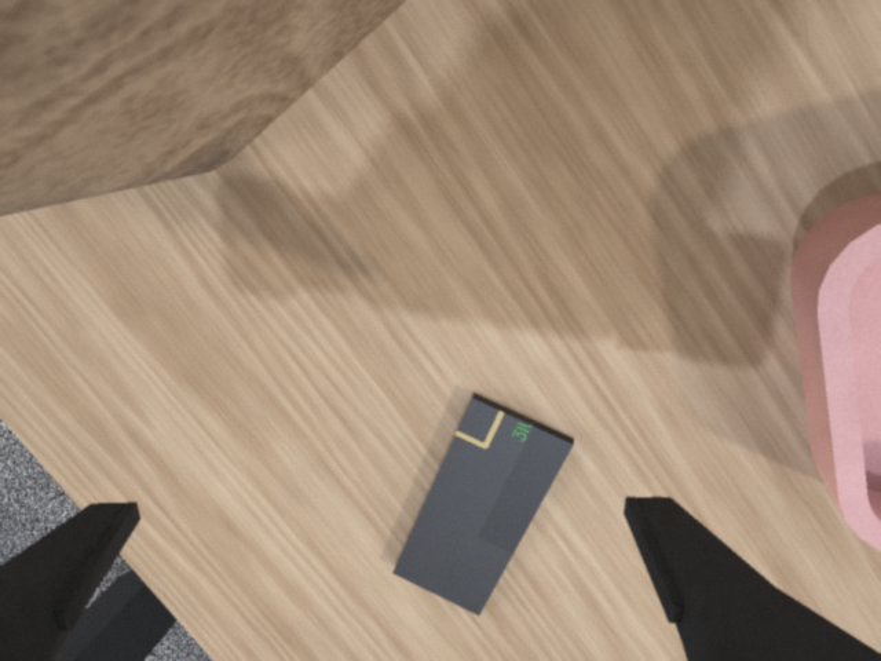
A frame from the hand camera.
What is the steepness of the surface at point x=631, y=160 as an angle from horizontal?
0°
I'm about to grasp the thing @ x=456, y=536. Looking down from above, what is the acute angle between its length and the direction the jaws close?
69°
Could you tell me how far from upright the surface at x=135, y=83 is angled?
0°
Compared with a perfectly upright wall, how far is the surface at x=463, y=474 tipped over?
90°
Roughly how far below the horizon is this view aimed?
65°
